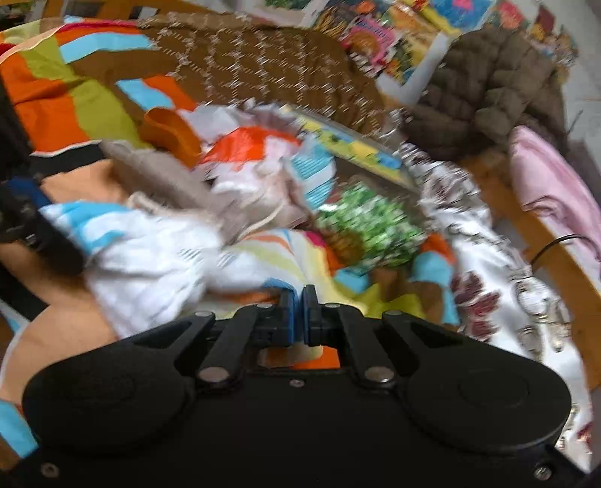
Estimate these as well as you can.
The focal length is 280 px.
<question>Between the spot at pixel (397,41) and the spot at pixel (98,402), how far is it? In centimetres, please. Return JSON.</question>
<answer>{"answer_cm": 148.1}</answer>
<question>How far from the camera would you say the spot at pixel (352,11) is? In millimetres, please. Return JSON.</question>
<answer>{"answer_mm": 953}</answer>
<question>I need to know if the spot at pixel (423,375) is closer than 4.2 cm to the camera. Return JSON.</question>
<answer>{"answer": false}</answer>
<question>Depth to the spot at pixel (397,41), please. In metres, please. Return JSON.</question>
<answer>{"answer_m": 1.011}</answer>
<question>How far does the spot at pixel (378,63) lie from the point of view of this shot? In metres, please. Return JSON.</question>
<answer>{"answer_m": 1.079}</answer>
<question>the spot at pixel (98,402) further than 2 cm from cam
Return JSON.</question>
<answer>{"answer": true}</answer>
